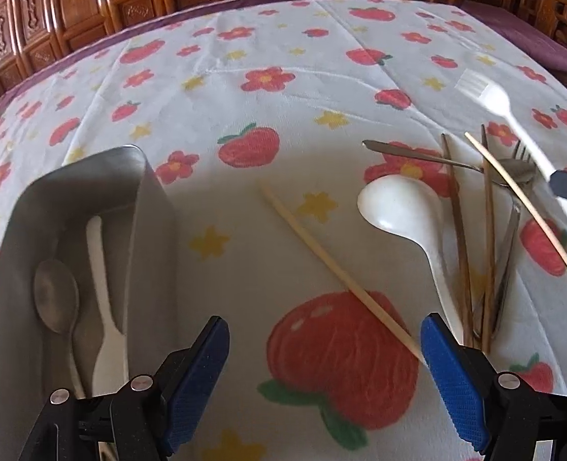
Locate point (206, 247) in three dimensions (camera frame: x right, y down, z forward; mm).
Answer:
(-49, 10, 193)

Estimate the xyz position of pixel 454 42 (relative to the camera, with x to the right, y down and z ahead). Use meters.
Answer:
(0.241, -0.283, 0.350)

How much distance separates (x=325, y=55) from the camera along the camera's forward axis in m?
0.322

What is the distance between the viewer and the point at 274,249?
0.614ft

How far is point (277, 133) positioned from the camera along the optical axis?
24.6 cm

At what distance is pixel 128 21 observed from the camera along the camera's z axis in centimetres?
89.7

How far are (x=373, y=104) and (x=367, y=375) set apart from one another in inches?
8.92

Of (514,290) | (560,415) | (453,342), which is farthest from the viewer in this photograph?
(514,290)

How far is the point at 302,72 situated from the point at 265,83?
42mm

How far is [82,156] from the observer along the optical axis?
269 mm

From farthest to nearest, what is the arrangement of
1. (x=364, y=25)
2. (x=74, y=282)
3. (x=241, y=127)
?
(x=364, y=25) → (x=241, y=127) → (x=74, y=282)

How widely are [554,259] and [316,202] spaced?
0.178m

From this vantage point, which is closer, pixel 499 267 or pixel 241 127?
pixel 499 267

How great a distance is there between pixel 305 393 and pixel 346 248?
8.7 cm

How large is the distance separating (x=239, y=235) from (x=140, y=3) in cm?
120.7

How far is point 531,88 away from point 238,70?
0.376 meters

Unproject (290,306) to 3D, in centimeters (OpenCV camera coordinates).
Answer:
(0.3, 4.1, 16.6)

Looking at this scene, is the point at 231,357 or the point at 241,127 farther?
the point at 241,127

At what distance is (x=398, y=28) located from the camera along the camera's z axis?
1.233 feet

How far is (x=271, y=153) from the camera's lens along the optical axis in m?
0.233

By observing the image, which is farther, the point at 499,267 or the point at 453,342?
the point at 499,267

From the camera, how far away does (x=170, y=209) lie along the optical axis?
0.197 meters

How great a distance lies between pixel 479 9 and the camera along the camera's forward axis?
0.760 meters
